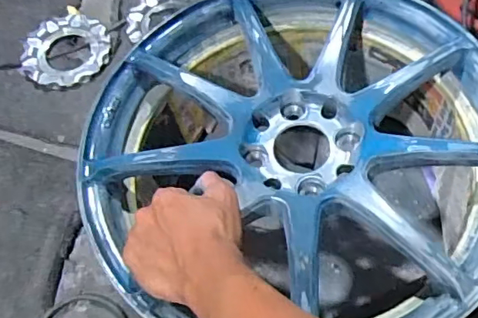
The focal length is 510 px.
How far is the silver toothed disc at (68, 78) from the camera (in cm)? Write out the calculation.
Endpoints: (22, 53), (110, 53)
Actual size ≈ 14.1 cm
Size in the image = 110 - 22 = 88 px
Distance = focal length · actual size / size in the image = 510 · 14.1 / 88 = 81.7 cm
